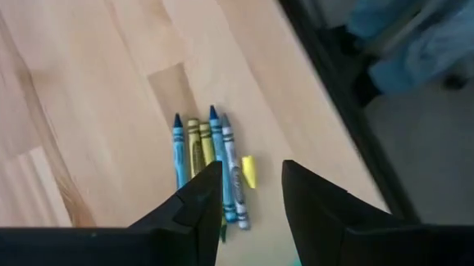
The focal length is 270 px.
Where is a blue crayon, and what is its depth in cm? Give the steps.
Location: (230, 208)
Endpoints: (212, 105), (231, 222)
Size in pixels = √((231 − 212)² + (222 − 105)²) = 119 px
True size ≈ 9.2 cm
Distance from the camera = focal length × true size / size in pixels = 270 × 9.2 / 119 = 20.9 cm
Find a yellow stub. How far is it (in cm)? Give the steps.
Location: (248, 160)
Endpoints: (248, 155), (248, 185)
Size in pixels = 185 − 155 = 30 px
True size ≈ 2.3 cm
Distance from the camera = focal length × true size / size in pixels = 270 × 2.3 / 30 = 20.7 cm
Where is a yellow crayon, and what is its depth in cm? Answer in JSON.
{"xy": [193, 123], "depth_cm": 21.0}
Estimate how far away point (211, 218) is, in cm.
7.3
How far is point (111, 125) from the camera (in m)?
0.210
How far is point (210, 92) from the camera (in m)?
0.222
